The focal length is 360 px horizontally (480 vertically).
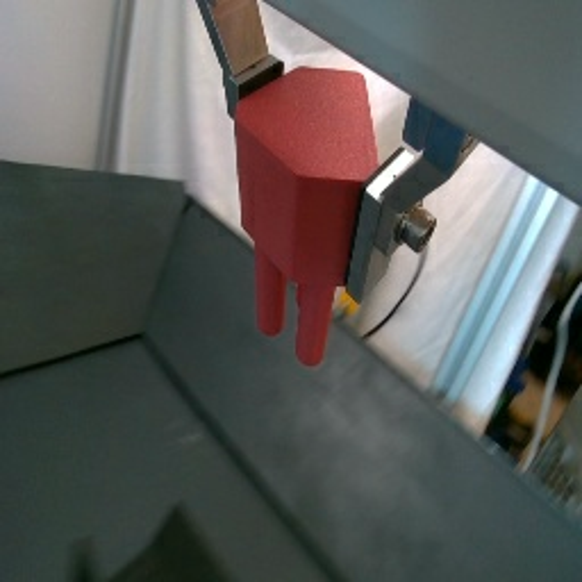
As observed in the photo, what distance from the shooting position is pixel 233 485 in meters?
0.452

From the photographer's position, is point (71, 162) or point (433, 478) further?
point (71, 162)

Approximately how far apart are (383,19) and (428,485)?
1.433 feet

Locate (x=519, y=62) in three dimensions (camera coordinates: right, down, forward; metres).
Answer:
(0.046, -0.034, 0.070)

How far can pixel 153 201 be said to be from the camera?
2.087 feet

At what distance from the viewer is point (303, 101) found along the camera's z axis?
0.509ft

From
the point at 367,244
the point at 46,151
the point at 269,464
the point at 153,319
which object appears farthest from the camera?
the point at 46,151

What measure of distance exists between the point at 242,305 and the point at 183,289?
112mm

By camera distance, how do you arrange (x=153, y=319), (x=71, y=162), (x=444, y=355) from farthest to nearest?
(x=71, y=162) > (x=153, y=319) > (x=444, y=355)

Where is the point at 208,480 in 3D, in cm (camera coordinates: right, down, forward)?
(-9.5, 17.6, 44.3)

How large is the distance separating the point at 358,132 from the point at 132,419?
0.432 meters

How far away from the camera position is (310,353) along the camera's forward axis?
0.688 ft

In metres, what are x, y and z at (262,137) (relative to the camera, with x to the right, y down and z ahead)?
(-0.009, -0.046, 0.140)

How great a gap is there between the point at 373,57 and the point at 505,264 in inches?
17.88

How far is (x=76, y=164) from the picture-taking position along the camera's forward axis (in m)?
0.956

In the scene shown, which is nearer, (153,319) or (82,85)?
(153,319)

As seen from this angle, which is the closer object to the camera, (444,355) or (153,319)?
(444,355)

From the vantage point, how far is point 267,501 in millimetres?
455

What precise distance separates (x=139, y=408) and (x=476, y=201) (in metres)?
0.520

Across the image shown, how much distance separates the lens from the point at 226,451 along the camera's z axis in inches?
19.21

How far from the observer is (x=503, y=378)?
1.624ft

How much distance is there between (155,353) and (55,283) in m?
0.161

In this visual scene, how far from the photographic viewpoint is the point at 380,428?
1.517 feet
